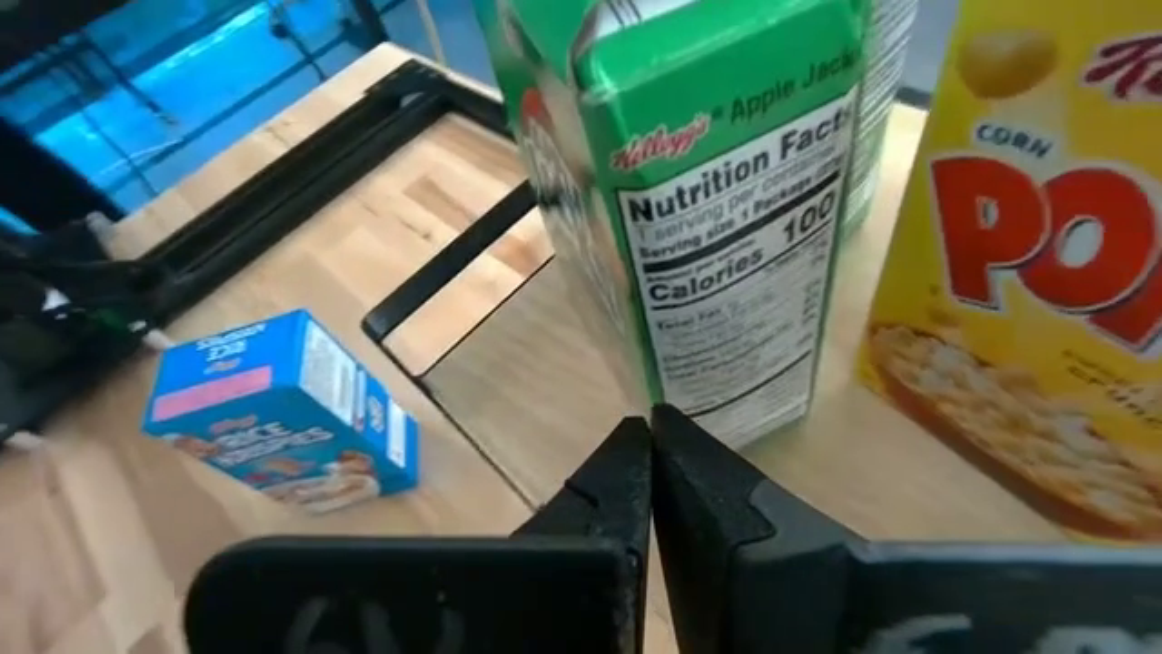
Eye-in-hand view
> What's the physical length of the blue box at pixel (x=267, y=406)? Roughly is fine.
It comes to about 0.13 meters.
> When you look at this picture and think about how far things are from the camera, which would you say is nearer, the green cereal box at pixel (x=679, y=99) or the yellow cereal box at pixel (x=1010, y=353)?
The green cereal box is nearer.
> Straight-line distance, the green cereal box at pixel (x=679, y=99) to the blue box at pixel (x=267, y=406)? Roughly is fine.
Somewhere around 0.24 meters.
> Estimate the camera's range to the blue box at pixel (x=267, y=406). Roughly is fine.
0.25 meters.
